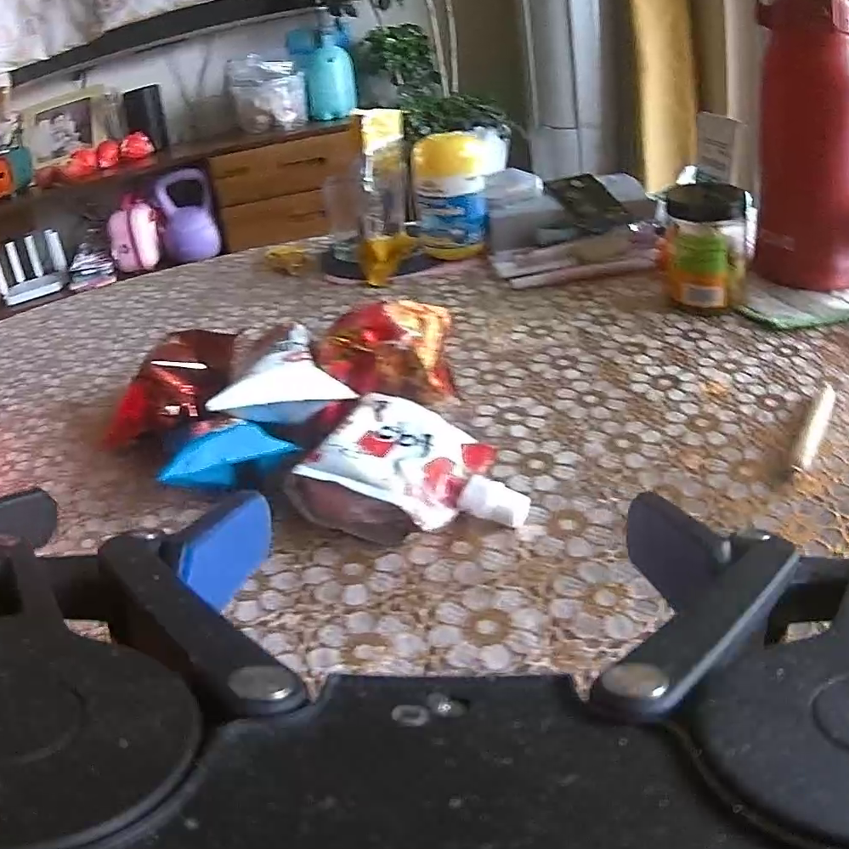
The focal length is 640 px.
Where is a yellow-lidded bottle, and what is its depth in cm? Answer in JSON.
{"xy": [448, 163], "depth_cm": 52.1}
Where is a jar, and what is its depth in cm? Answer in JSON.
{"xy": [708, 217], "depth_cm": 40.0}
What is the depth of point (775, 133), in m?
0.42
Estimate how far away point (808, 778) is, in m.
0.04
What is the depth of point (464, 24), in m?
1.63
